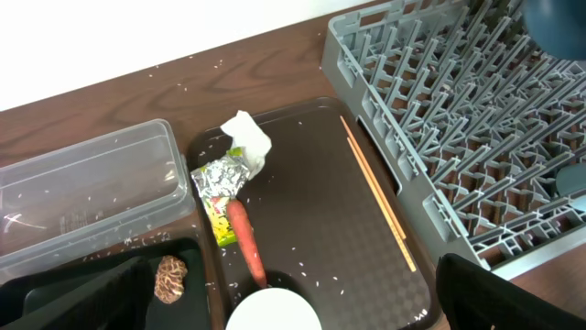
Would pushing the carrot located at [234, 209] toward the gripper mean moving it leftward in the camera's view? Answer in JSON.

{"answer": "no"}

With y measured upward from the image's bottom edge, which of the carrot located at [234, 209] or the white tissue located at [241, 127] comes first when sorting by y ascending? Answer in JSON.

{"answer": "the carrot"}

